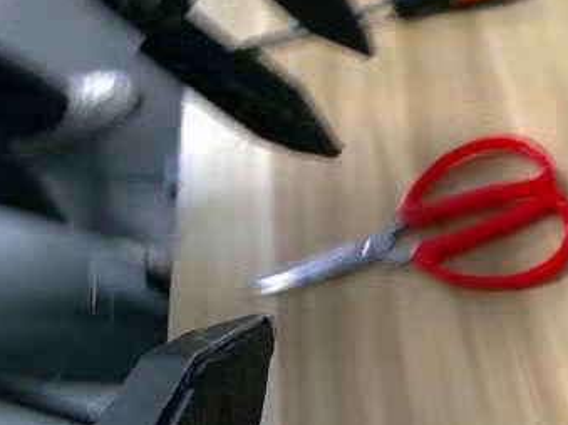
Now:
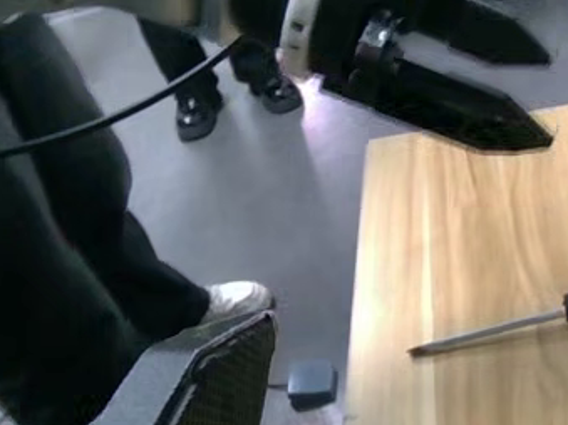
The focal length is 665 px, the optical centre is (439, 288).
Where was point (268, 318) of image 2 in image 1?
on the gripper
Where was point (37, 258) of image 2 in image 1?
out of view
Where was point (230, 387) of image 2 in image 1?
on the gripper
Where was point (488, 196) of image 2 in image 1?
out of view
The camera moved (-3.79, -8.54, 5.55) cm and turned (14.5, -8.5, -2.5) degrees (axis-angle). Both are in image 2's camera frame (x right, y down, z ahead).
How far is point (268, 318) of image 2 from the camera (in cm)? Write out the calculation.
Match in image 1: it moves with the camera, so can't triangulate
Depth by eye ≈ 10.1 cm
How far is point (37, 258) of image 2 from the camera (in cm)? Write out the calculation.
Match in image 1: out of view, so can't triangulate
Depth by eye ≈ 72.4 cm
